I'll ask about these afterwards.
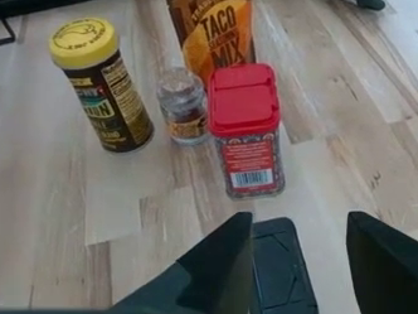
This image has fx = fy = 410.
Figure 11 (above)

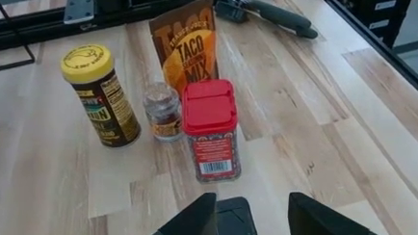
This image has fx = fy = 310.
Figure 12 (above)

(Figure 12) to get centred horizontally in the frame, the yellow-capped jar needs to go right.
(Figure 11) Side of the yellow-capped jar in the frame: left.
